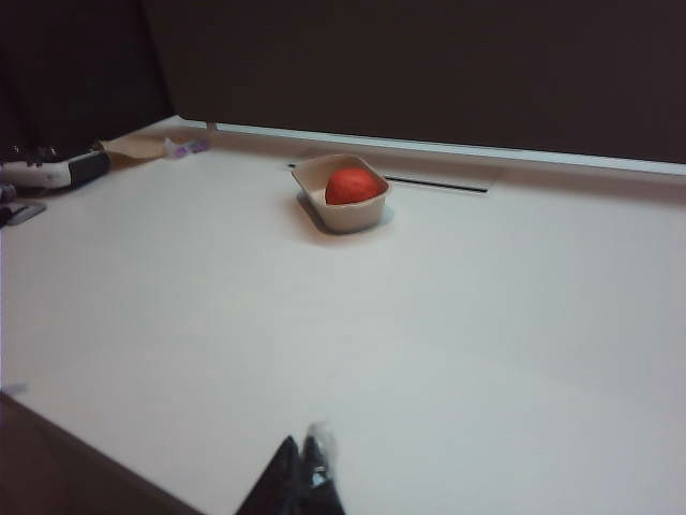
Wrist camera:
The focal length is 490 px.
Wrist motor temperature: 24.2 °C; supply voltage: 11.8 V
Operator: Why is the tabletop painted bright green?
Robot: The tabletop is not green; it is white.
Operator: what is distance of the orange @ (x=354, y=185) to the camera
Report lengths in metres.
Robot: 0.639 m
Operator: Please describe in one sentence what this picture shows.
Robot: The picture shows a white tabletop with a beige open container holding a rounded red-orange object, a thin black rod behind it, several items at the left edge, and a dark background.
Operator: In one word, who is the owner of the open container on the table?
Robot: Unknown
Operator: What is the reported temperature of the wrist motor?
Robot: 24.2 °C
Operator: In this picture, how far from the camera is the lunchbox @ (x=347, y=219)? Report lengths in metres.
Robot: 0.636 m
